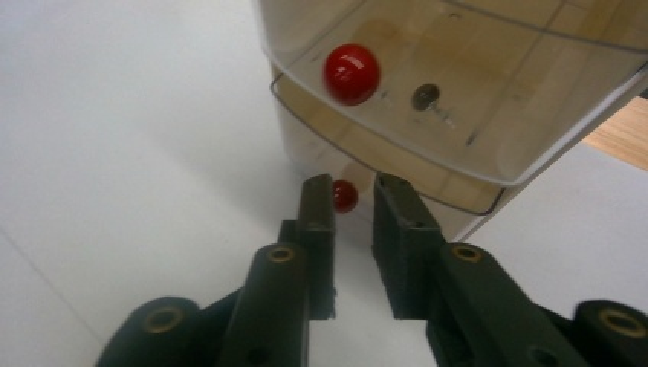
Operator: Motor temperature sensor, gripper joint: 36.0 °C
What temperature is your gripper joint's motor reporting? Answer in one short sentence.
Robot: The gripper joint's motor is reporting 36.0 °C.
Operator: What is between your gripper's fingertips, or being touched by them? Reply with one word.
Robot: Knob
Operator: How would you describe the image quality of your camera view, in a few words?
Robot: Soft and slightly blurry, evenly lit
Operator: how far away is the small red knob at (344, 196) from the spot at pixel (463, 74)
Robot: roughly 16.0 cm
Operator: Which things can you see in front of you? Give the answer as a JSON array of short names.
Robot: ["clear plastic drawers", "round red knobs", "black gripper fingers", "white surface", "wooden surface"]
Operator: Let me know the depth of the small red knob at (344, 196).
Robot: Approximately 16.7 cm.
